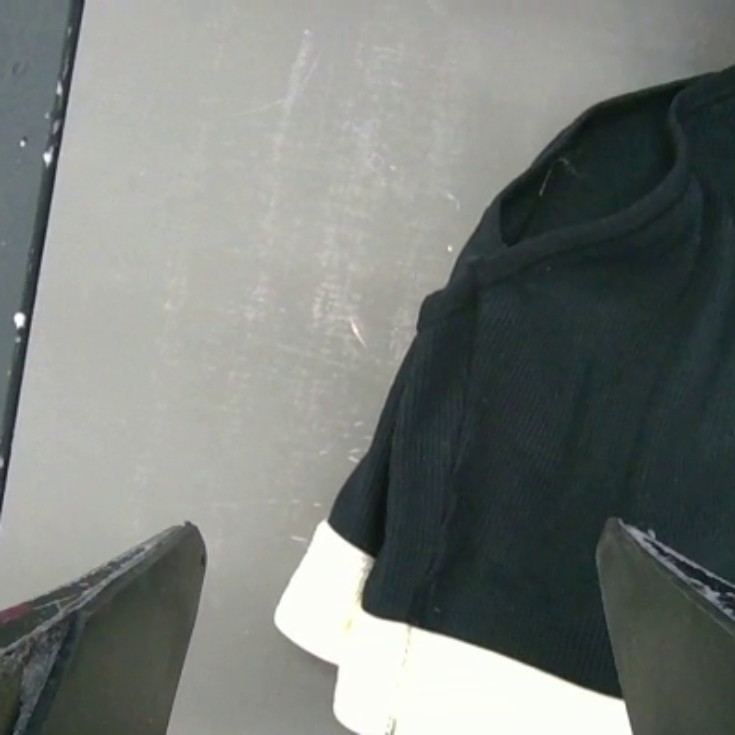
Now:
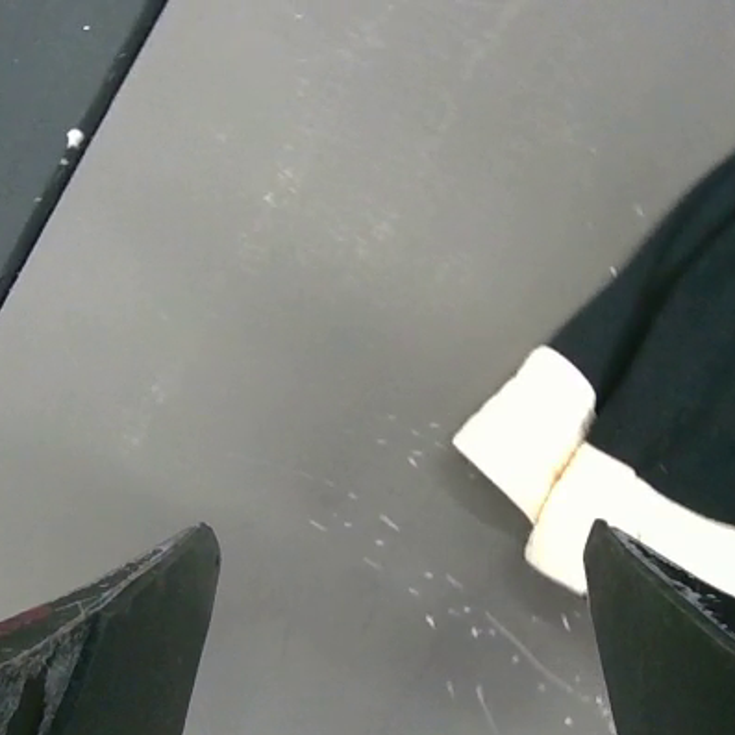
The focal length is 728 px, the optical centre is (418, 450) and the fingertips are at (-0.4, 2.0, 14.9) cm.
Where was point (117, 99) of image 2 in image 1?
[40, 280]
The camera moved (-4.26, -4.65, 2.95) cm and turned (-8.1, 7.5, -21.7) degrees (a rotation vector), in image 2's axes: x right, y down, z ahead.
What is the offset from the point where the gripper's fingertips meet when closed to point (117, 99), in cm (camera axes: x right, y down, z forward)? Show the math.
Same point in image 1: (40, 280)
Lens distortion: small
With the camera's turn undone = (40, 280) rotated by (8.1, -7.5, 21.7) degrees = (10, -17)
Disparity in y = -17 - 99 = -116 px
Pixels from centre = -17 - 450 = -467 px
Depth = (focal length * move down - pixels from centre * move ahead) / disparity = (728 * (-4.65) - (-467) * 2.95) / (-116) = (-3385.2 - (-1377.65)) / (-116) = -2007.55 / (-116) = 17.3 cm
Right of the camera ≈ -7.2 cm
Down from the camera ≈ -8.5 cm
From the fingertips = (right, down, depth) - fingertips = (-7.2, -8.5, 17.3) - (-0.4, 2.0, 14.9) = (-6.8, -10.5, 2.4) cm
Between the fingers? no
